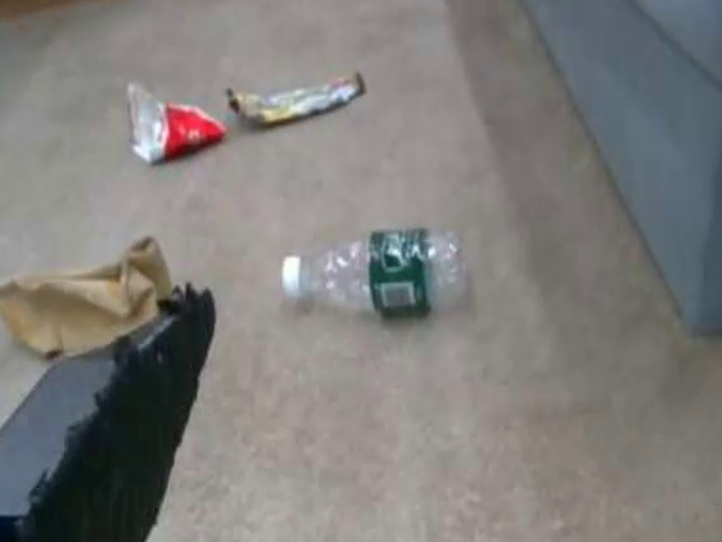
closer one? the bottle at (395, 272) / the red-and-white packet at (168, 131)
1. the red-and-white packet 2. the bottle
2
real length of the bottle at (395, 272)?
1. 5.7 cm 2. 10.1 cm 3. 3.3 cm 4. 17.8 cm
4
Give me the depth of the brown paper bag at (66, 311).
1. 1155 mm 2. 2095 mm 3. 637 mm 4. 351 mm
3
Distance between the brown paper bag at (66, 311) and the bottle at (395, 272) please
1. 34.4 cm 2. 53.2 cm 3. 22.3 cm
1
